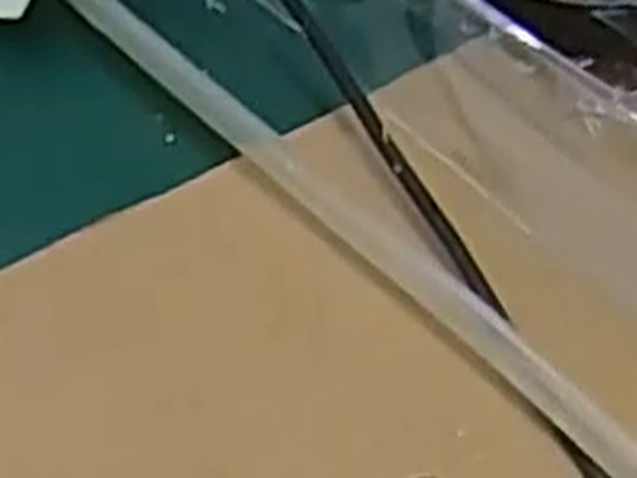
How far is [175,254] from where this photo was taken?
21.6 cm

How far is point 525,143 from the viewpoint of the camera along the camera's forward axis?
230 mm

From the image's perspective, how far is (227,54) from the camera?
10.44 inches

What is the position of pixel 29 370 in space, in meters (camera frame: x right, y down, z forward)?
(-0.042, 0.019, 0.203)

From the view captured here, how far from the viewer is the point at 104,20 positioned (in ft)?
0.807

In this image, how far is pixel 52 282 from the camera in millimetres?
215

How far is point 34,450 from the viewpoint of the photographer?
0.636 feet

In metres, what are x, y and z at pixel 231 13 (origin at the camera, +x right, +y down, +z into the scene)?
(-0.017, -0.044, 0.267)

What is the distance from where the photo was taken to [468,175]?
22.7cm

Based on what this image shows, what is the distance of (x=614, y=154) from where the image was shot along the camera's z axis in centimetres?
22.7

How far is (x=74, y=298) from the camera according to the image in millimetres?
211
